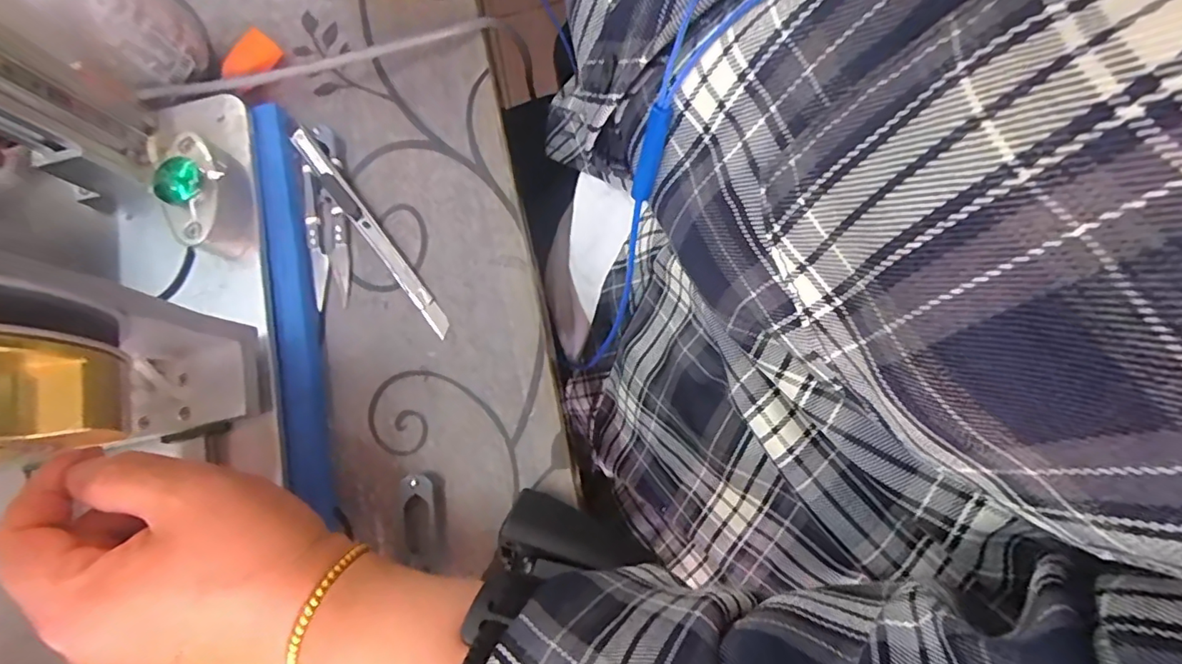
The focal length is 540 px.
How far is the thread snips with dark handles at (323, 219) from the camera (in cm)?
29.7
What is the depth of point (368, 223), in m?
0.285
